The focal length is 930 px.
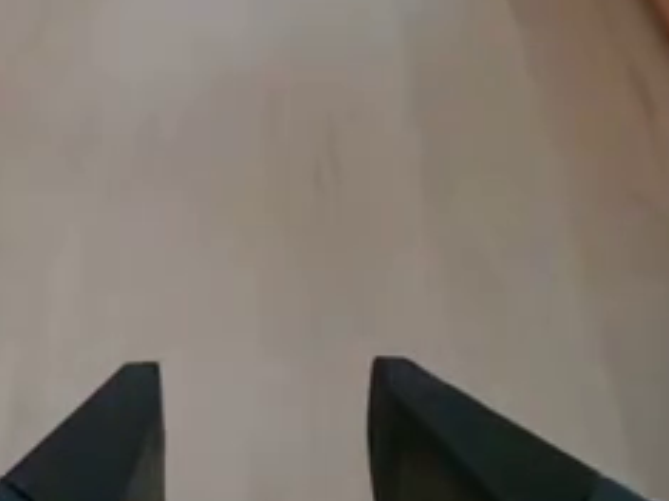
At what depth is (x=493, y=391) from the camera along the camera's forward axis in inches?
8.57

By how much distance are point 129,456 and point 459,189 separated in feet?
0.634

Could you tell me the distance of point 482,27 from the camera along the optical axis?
12.89 inches

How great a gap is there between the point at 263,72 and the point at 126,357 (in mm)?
107

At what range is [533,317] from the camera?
0.242 metres

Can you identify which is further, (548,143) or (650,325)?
(548,143)

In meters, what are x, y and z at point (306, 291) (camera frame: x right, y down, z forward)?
(-0.007, 0.009, 0.211)

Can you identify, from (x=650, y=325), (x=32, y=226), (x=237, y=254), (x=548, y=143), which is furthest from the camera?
(x=548, y=143)

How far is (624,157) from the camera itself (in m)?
0.312

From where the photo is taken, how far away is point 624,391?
0.239 meters

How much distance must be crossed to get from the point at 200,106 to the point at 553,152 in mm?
116

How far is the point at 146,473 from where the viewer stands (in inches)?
3.21

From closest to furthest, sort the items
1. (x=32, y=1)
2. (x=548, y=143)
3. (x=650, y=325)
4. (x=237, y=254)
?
(x=237, y=254) → (x=32, y=1) → (x=650, y=325) → (x=548, y=143)

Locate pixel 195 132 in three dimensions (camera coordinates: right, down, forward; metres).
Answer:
(-0.034, -0.029, 0.227)

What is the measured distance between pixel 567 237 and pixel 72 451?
21.1 centimetres

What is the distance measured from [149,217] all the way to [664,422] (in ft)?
0.435

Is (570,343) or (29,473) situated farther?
(570,343)

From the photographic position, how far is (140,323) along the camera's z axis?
183 mm

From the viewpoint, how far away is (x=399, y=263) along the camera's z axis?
231 millimetres

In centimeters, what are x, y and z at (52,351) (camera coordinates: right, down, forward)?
(-5.3, 1.9, 17.0)

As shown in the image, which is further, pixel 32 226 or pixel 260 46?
pixel 260 46

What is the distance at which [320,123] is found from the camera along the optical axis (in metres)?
0.253

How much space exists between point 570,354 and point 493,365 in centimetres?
2.6
